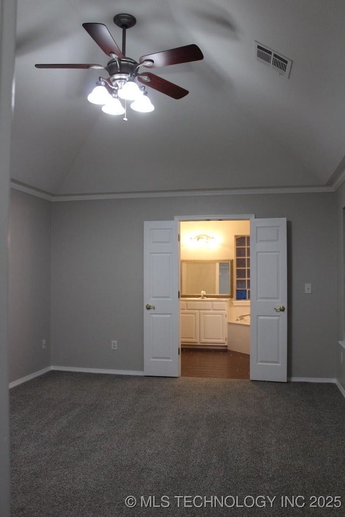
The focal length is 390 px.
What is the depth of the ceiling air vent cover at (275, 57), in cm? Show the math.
Edges: (255, 50), (291, 70)
Physical size: about 29.5 cm
Size in the image = sqrt((291 - 255)^2 + (70 - 50)^2) = 41 px
Distance from the camera = focal length * physical size / size in the image = 390 * 29.5 / 41 = 280.6 cm
